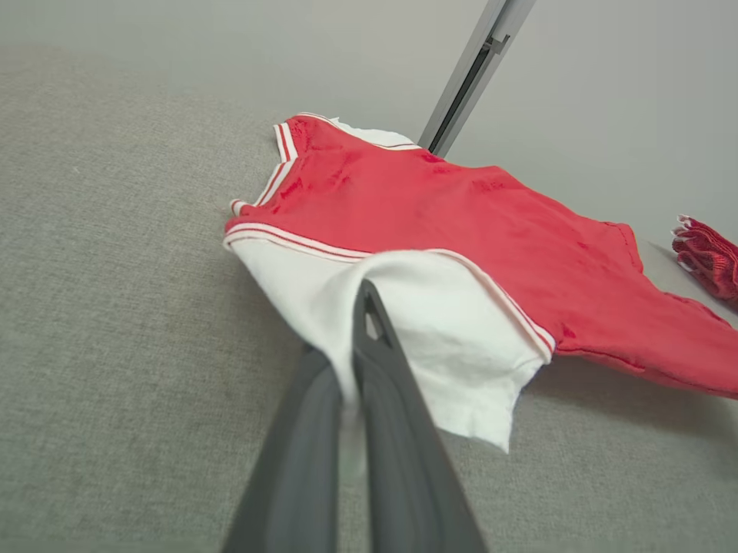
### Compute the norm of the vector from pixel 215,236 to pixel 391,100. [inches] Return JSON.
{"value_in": 24.6}

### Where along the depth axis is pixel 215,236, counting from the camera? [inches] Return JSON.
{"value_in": 9.0}

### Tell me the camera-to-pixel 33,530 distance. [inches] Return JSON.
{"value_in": 4.7}

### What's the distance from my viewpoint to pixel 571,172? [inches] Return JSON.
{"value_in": 35.1}

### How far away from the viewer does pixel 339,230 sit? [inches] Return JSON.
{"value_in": 9.8}

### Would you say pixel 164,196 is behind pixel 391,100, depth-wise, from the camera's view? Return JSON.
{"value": false}

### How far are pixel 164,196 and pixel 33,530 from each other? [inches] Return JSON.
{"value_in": 7.3}

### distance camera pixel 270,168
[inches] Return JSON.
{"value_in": 12.2}

